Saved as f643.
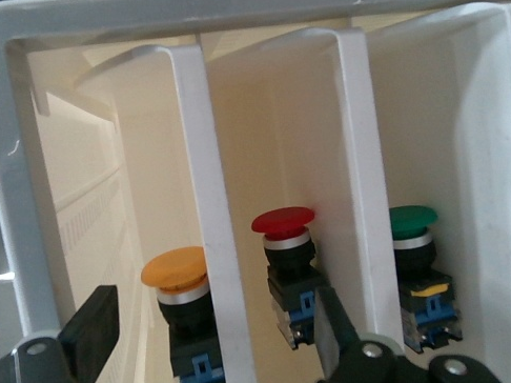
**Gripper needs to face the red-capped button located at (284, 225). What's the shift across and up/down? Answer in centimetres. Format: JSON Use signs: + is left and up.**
{"left_cm": -3.6, "up_cm": 1.8}

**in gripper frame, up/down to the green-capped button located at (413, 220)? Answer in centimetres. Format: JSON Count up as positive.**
{"up_cm": 2.2}

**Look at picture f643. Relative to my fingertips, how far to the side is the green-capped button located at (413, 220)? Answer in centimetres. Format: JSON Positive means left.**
{"left_cm": -11.0}

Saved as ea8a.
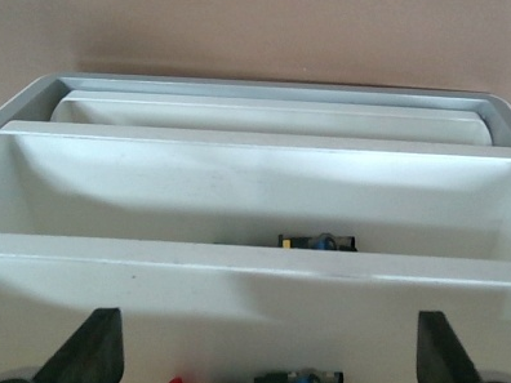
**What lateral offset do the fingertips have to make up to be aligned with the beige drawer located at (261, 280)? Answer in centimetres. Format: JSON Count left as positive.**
{"left_cm": 0.4}

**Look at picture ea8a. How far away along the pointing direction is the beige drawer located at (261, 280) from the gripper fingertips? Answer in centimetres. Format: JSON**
{"result_cm": 1.8}

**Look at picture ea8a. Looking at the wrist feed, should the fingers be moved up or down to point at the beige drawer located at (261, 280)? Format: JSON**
{"result": "up"}

